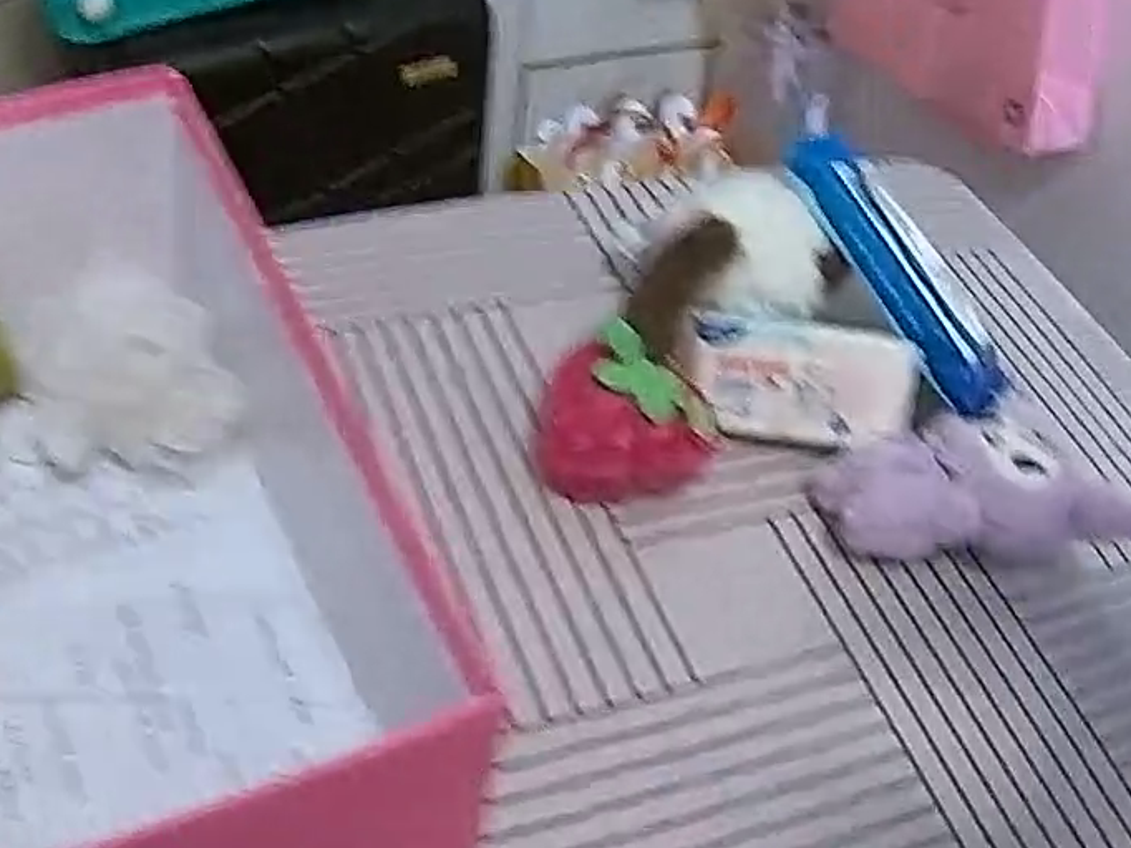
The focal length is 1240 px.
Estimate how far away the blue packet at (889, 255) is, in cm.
47.5
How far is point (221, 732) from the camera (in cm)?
35.1
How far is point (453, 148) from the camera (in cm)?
104.8
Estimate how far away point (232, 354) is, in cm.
40.2
